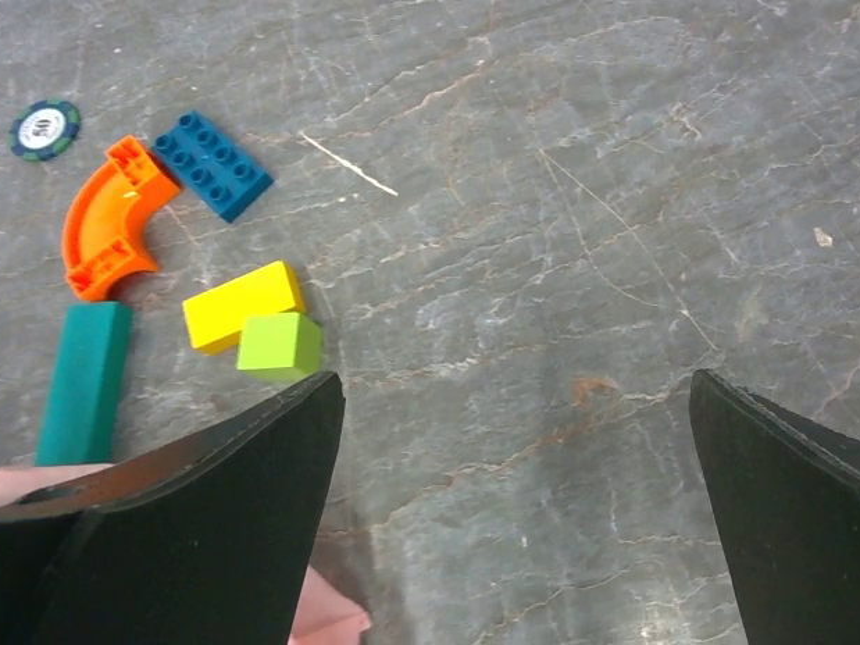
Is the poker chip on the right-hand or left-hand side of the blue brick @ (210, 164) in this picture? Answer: Left
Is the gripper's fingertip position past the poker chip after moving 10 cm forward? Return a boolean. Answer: False
